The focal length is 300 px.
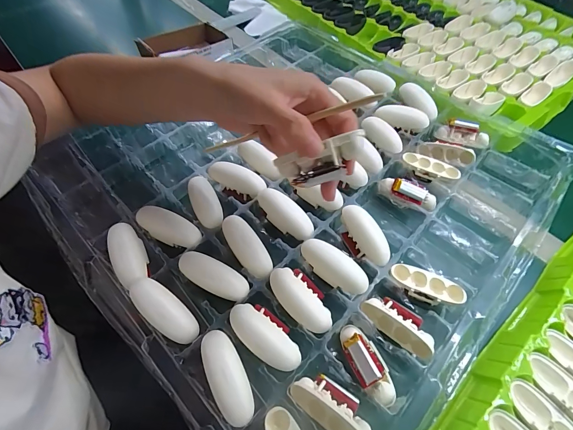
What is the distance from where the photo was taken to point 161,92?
0.842ft

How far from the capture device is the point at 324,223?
304mm

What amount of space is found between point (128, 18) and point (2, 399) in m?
0.848

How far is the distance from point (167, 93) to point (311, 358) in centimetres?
24.4

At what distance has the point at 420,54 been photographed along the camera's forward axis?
1.649 ft

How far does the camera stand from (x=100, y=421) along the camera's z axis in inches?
12.26

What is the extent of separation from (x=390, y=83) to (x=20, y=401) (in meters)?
0.486

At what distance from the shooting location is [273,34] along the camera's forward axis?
525 mm

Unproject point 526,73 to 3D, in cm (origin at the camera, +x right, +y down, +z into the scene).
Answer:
(37.9, -22.3, 48.2)

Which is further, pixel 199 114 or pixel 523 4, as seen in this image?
pixel 523 4

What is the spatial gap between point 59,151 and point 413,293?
417 mm

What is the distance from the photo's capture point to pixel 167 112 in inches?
10.76

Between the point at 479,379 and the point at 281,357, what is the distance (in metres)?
0.161

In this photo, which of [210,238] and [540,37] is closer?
[210,238]

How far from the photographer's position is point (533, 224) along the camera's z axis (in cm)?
30.7

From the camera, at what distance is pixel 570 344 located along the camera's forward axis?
10.25 inches

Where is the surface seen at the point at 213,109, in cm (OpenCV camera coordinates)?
(-5.7, -8.1, 23.5)

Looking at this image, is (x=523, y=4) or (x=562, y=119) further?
(x=523, y=4)

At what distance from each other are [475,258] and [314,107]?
23.4cm

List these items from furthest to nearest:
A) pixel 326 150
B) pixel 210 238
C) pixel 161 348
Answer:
1. pixel 210 238
2. pixel 161 348
3. pixel 326 150

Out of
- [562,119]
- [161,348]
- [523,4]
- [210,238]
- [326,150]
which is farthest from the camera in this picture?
[523,4]

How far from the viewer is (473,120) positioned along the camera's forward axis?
1.280ft

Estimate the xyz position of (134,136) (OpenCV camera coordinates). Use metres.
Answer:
(-0.200, -0.103, 0.400)
